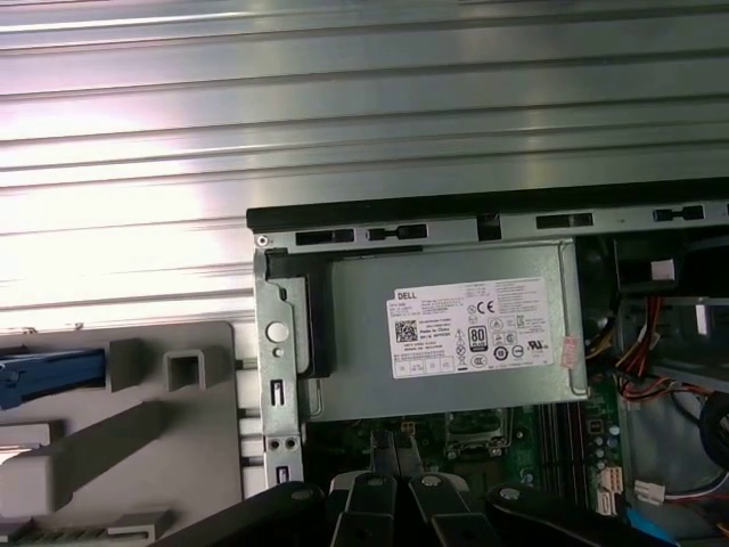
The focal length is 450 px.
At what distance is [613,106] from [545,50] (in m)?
0.076

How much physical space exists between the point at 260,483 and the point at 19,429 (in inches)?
7.61

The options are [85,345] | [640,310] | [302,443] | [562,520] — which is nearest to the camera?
[562,520]

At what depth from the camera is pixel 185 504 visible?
1.182ft

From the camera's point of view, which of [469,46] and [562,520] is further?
[469,46]

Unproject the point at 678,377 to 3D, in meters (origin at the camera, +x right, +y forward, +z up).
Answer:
(0.212, 0.300, -0.066)

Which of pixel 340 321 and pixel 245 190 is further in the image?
pixel 245 190

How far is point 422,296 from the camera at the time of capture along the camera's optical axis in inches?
8.54

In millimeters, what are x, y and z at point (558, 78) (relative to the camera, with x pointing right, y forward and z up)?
(168, 385, 174)

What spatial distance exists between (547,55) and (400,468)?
0.387 metres

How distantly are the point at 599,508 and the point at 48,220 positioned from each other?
0.506m

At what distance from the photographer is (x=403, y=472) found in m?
0.126

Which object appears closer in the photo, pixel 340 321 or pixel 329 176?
pixel 340 321

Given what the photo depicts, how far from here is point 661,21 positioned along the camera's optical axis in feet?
1.275

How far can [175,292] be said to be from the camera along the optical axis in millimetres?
374

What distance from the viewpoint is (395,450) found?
14.2 cm

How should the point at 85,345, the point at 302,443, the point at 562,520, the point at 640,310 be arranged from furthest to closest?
the point at 85,345 > the point at 640,310 > the point at 302,443 > the point at 562,520

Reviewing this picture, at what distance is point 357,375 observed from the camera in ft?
0.705

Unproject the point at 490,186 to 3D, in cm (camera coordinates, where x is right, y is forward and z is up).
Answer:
(10.6, 38.0, 7.9)

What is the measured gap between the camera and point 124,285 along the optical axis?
1.228ft

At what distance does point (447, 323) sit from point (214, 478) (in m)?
0.258

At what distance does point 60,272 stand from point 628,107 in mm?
504

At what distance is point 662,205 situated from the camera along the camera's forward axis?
0.211 m
